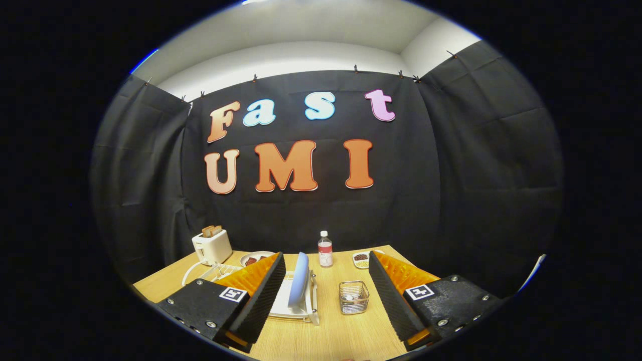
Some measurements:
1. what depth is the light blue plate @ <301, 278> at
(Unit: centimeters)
29 centimeters, roughly.
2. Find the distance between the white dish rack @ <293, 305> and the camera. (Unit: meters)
It's about 0.25 meters away.
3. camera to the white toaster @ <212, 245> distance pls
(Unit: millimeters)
Its depth is about 544 millimeters.
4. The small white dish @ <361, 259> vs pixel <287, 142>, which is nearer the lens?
Going with the small white dish @ <361, 259>.
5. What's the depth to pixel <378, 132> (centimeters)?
Approximately 84 centimeters.
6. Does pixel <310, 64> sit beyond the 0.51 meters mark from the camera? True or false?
True.
